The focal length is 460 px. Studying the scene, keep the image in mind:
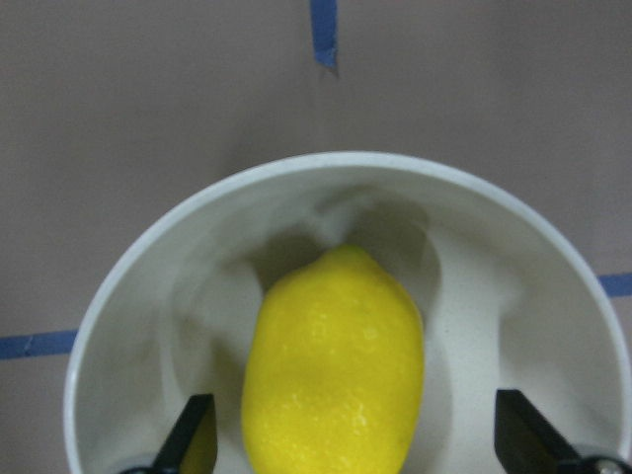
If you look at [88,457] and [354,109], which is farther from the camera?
[354,109]

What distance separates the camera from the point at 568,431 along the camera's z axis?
0.144 metres

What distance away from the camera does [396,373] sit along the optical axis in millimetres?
135

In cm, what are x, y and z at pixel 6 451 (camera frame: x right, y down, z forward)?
(-14.0, 9.6, 20.4)

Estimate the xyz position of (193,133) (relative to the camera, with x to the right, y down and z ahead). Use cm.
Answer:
(-4.8, -4.0, 17.7)

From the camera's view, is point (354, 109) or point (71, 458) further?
point (354, 109)

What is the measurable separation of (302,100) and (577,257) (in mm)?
109

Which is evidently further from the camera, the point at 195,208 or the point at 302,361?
the point at 302,361

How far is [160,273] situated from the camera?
13.4 centimetres

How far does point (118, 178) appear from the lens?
7.10 inches

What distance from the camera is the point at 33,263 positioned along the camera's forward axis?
0.187 m

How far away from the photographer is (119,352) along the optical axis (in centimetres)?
13.5

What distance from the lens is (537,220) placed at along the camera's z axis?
0.352 feet

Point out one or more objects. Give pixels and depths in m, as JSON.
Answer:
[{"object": "bowl", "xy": [129, 296], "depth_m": 0.126}, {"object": "lemon", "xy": [336, 370], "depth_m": 0.131}]

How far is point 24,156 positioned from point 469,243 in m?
0.175

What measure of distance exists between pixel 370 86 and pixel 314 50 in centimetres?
2.5

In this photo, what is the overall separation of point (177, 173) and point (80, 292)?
0.065 meters

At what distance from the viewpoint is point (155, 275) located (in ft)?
0.433
